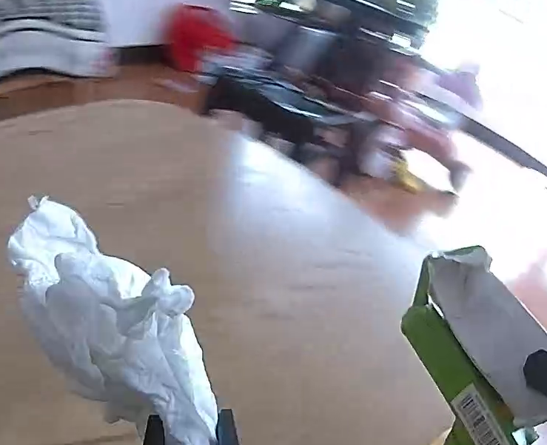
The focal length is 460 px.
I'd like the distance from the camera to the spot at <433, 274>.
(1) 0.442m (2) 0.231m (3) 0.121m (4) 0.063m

(2)

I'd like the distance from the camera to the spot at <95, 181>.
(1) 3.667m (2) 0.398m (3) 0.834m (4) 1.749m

(2)

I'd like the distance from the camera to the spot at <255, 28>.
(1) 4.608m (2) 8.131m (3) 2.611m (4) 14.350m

(3)

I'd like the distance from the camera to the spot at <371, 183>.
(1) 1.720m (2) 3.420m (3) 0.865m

(1)

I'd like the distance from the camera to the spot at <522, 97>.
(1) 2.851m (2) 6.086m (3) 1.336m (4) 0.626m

(1)

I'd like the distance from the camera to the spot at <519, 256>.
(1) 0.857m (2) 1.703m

(2)

